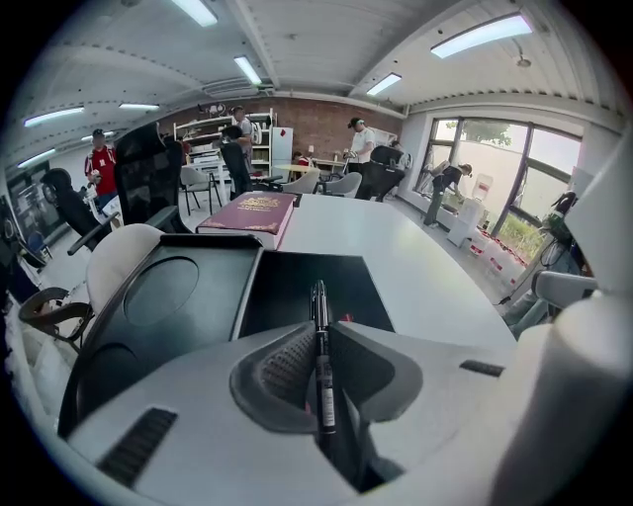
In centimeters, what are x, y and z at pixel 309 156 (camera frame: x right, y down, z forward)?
(-28.9, -268.4, 387.2)

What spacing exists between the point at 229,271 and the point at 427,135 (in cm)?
509.7

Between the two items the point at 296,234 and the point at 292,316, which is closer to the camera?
the point at 292,316

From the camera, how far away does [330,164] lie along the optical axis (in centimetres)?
395.2

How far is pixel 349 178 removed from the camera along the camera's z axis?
137.1 centimetres

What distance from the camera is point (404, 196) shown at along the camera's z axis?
386.4 centimetres

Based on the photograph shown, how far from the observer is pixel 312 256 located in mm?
173

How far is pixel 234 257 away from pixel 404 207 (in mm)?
4168

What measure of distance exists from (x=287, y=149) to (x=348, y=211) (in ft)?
12.620

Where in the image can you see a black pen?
(319, 341)

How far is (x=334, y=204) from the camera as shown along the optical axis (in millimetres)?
514

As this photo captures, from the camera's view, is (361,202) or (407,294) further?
(361,202)

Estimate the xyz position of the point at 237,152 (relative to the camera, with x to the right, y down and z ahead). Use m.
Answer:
(-0.761, -0.914, 1.152)

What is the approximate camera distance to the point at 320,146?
3740mm

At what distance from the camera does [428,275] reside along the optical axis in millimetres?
259

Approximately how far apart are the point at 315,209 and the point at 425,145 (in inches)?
185.76

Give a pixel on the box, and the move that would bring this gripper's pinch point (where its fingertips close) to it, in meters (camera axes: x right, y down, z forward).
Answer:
[298,292], offset (-0.036, 0.003, 0.083)

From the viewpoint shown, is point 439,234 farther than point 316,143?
No

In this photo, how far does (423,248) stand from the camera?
1.119 feet
